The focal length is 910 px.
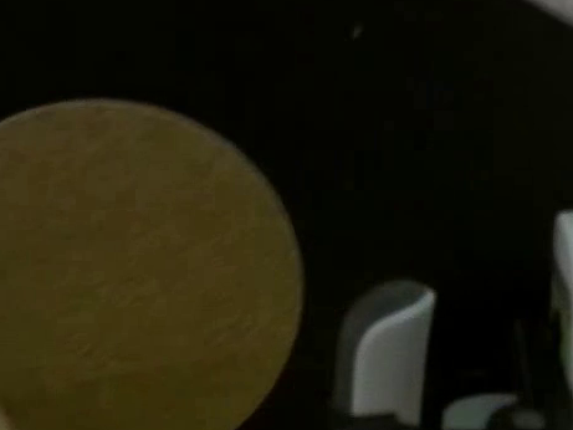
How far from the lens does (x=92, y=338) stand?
0.455 metres

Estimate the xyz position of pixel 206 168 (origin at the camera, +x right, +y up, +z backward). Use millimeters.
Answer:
(-36, 22, -451)

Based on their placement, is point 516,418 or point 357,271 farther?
point 357,271

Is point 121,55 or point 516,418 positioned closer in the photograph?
point 516,418

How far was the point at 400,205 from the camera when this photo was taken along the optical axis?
474 mm

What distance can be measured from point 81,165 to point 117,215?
27mm

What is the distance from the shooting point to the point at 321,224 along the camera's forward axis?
0.470m

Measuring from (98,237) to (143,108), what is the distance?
0.063m

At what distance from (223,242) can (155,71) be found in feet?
0.280

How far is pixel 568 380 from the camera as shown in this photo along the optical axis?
0.479 feet

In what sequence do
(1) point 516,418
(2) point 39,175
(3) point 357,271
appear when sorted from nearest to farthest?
1. (1) point 516,418
2. (2) point 39,175
3. (3) point 357,271

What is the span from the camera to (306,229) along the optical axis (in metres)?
0.469

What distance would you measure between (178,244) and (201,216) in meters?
0.017

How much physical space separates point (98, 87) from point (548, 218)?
237mm

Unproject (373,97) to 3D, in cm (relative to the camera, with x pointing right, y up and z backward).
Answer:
(4.4, 5.9, -46.4)

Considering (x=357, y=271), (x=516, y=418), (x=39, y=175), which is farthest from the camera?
(x=357, y=271)

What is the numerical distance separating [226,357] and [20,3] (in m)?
0.186

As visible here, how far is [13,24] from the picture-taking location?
1.439 ft

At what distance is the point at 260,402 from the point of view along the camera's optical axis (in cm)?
47.7

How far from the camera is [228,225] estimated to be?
0.455m

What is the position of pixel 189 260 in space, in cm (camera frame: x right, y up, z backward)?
(-4.5, -2.2, -45.5)

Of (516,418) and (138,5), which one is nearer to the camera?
(516,418)

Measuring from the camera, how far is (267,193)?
45.6cm
